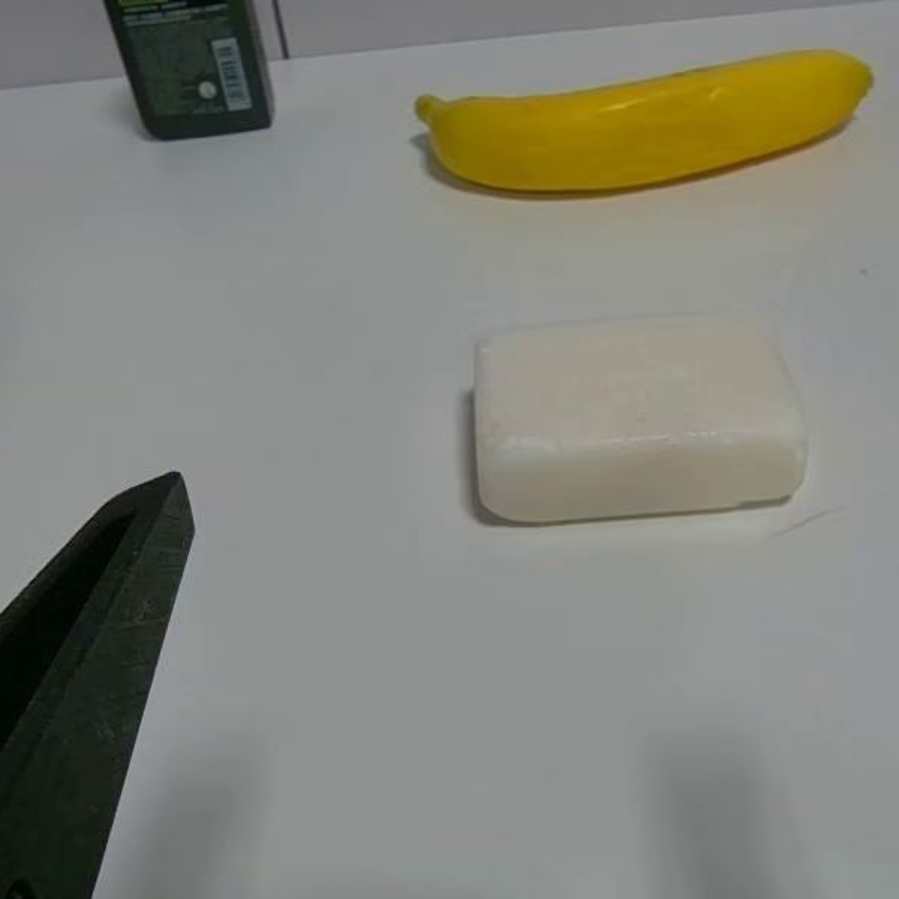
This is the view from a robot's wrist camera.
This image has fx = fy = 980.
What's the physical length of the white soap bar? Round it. Estimated 0.09 meters.
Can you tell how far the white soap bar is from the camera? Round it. 0.27 meters.
